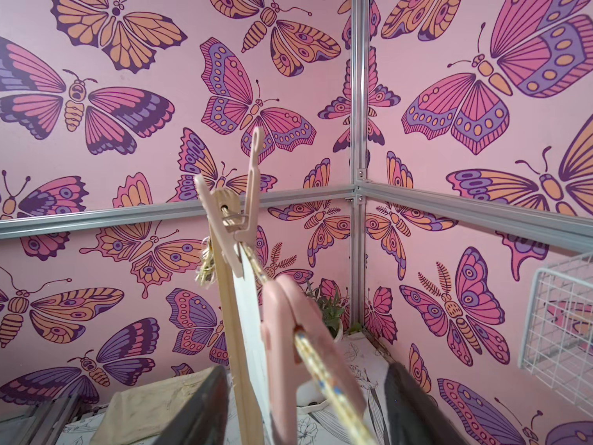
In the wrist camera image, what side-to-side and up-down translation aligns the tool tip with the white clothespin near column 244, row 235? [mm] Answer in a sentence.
The sideways and vertical offset from the gripper's axis to the white clothespin near column 244, row 235 is 35 mm to the left and 21 mm up.
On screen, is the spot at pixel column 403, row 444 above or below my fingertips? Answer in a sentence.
In the 2D image, the spot at pixel column 403, row 444 is below the fingertips.
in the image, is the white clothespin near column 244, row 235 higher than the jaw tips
Yes.
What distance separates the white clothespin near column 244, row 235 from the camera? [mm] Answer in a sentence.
The white clothespin near column 244, row 235 is at a depth of 145 mm.
